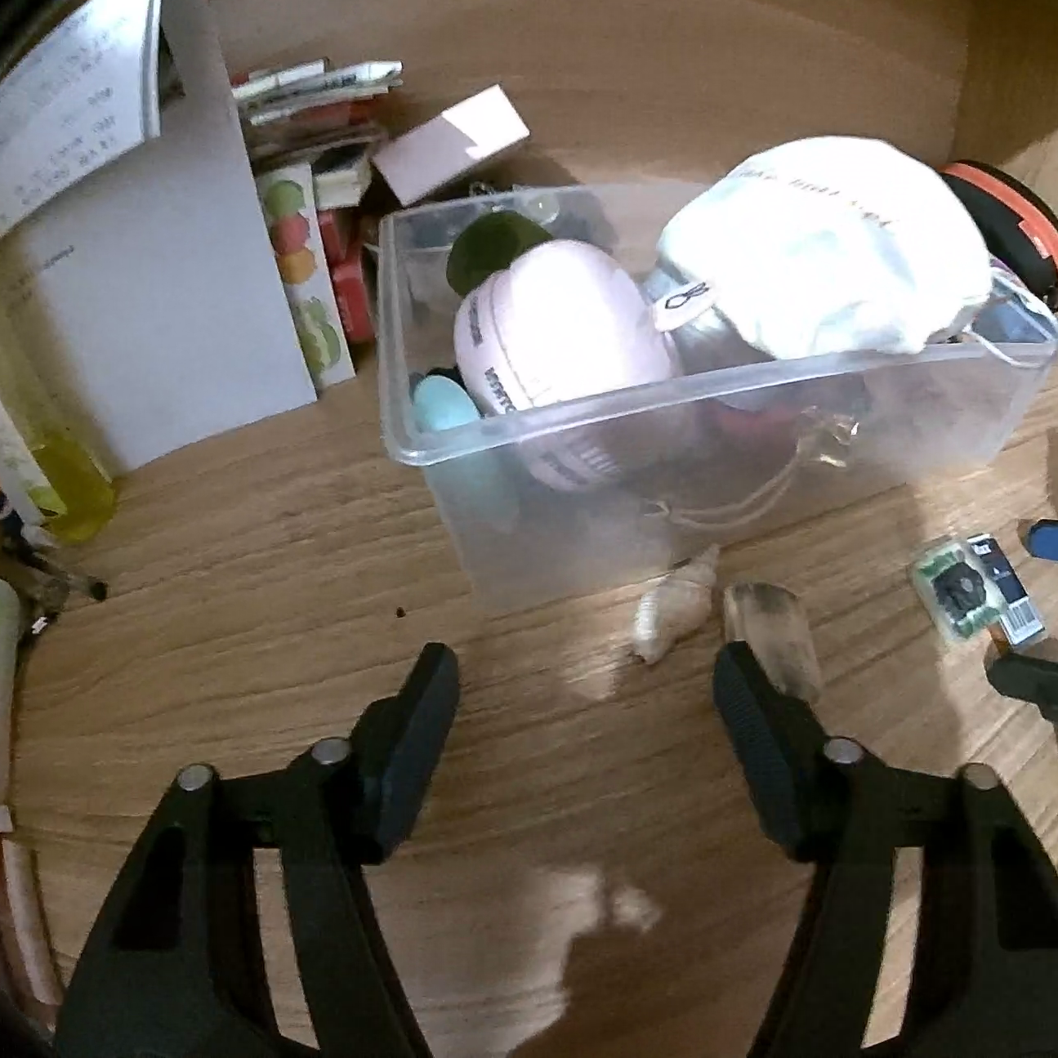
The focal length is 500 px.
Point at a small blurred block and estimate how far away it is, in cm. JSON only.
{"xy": [770, 638], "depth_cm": 13.0}
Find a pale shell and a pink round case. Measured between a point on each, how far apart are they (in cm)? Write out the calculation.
Pale shell: at (671, 609), depth ≈ 13.6 cm
Pink round case: at (565, 332), depth ≈ 9.7 cm
Difference in the image plane ≈ 6.8 cm
Depth difference = 13.6 - 9.7 = 3.9 cm
Straight-line distance = sqrt(difference in the image plane^2 + depth difference^2) = sqrt(6.8^2 + 3.9^2) = 7.8 cm
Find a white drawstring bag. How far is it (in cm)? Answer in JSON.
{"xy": [827, 250], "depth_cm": 10.7}
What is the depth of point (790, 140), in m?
0.272
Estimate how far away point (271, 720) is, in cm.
11.9
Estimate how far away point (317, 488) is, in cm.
17.3
